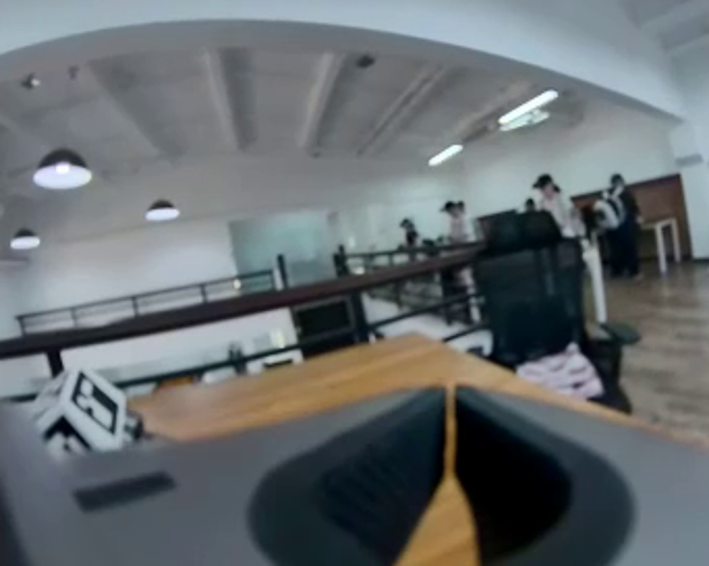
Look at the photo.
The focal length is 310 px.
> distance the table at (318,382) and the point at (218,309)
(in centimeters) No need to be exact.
approx. 57 cm
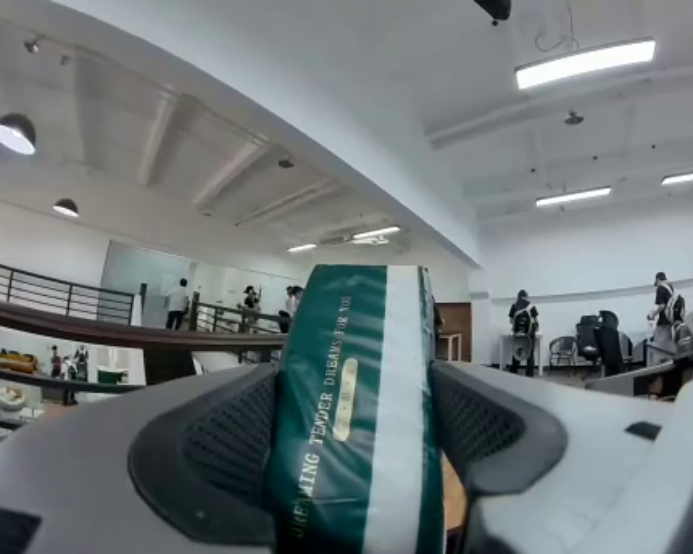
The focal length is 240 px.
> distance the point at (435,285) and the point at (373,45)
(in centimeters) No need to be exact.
approx. 510 cm
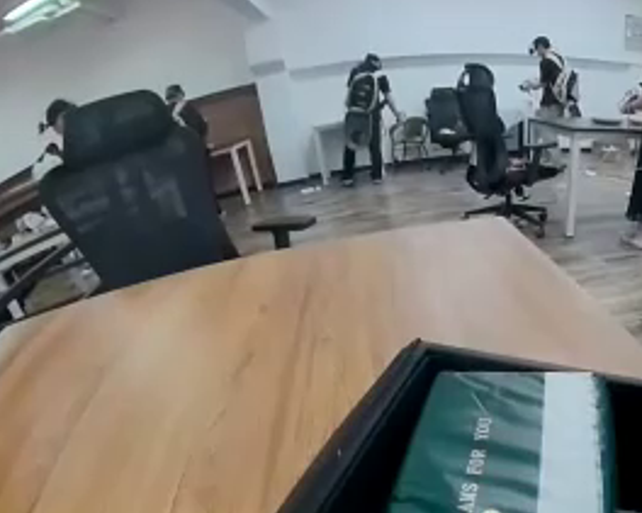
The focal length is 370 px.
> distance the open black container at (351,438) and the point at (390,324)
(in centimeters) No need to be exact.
approx. 24 cm
